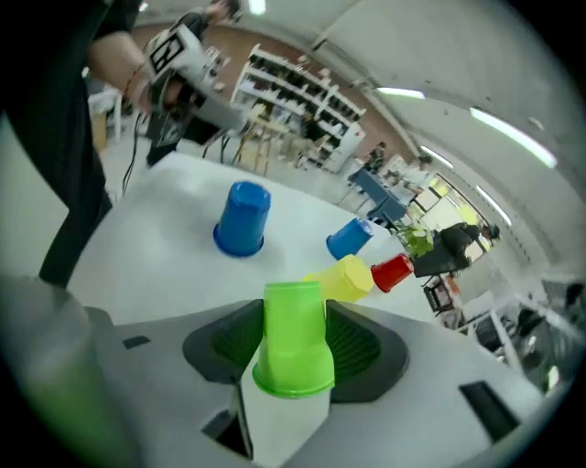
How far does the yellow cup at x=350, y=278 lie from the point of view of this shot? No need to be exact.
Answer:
That's 0.13 meters.
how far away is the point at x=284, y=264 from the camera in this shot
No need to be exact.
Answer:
It's roughly 0.20 meters from the lens.
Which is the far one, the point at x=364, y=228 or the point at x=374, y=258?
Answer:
I think the point at x=374, y=258.
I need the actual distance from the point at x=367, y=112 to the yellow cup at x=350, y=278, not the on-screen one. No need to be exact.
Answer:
The distance is about 4.91 meters.
